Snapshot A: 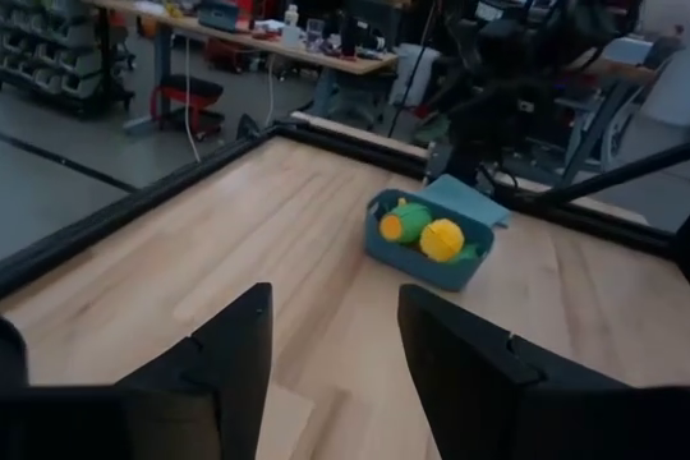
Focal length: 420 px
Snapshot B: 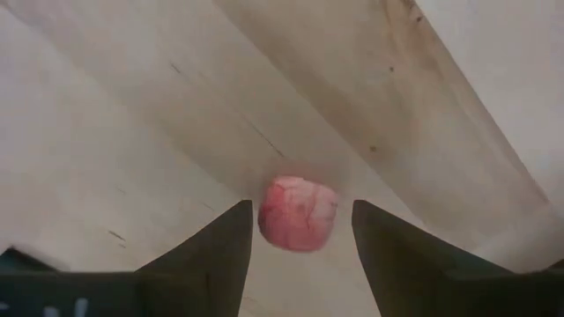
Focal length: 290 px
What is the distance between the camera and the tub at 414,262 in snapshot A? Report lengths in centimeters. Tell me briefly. About 49.8 cm.
